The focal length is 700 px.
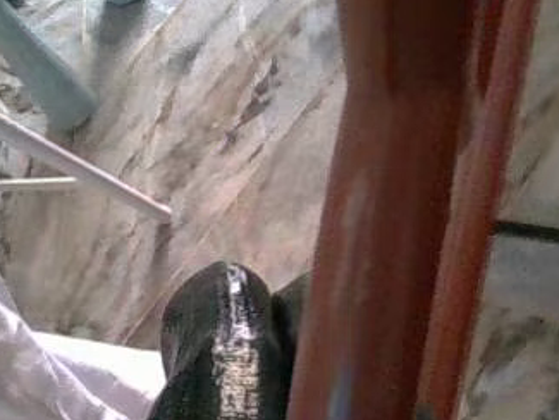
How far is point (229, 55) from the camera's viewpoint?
1061 mm

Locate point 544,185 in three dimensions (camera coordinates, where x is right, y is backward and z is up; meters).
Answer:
(0.316, -0.876, 0.027)

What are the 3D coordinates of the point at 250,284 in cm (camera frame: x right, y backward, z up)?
(-0.4, -8.3, -0.9)

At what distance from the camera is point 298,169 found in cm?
94.8

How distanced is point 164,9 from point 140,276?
459mm

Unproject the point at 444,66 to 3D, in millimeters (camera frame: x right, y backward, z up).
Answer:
(14, -63, 12)

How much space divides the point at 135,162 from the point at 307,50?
29.6 cm

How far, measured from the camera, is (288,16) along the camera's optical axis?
3.503ft

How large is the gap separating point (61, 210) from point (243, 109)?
12.08 inches

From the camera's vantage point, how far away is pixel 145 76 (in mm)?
1082

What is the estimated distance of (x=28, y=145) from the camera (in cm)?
65.2

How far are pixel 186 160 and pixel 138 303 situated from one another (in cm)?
21.9

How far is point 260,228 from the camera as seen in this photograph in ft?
3.022

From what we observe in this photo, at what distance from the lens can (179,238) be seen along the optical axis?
942 mm

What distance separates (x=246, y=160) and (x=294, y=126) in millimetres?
81

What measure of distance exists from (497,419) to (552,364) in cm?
8.5

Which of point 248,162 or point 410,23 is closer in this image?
point 410,23

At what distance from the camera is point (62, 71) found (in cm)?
100.8

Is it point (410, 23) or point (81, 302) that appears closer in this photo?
point (410, 23)

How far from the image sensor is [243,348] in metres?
0.069
